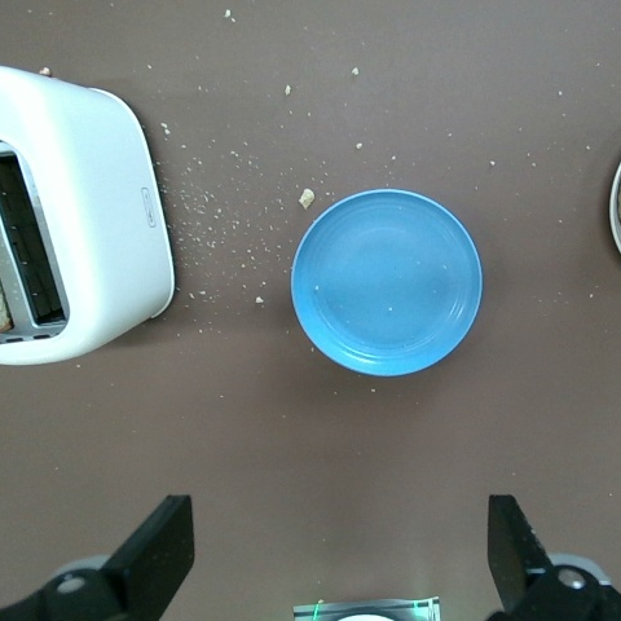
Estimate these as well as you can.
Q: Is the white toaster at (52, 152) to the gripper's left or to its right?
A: left
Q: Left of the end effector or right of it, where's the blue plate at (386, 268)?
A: right
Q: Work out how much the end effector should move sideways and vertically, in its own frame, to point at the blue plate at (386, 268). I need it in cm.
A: 2.2 cm right, then 8.0 cm up
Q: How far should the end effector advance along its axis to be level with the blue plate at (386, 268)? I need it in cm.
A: 37.9 cm
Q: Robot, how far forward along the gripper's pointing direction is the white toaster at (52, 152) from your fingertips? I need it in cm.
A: 20.7 cm
